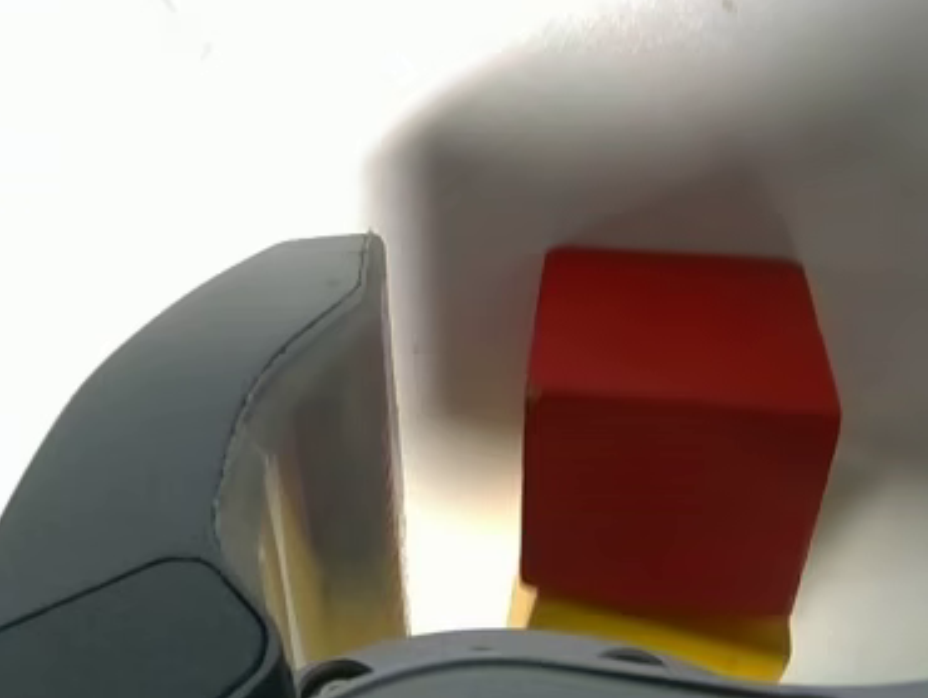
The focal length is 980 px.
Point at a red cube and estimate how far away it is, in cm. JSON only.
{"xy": [680, 423], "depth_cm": 13.0}
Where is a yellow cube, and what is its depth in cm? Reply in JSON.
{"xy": [660, 631], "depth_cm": 14.9}
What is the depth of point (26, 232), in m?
0.185
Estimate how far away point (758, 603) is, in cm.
14.3
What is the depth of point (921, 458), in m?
0.170
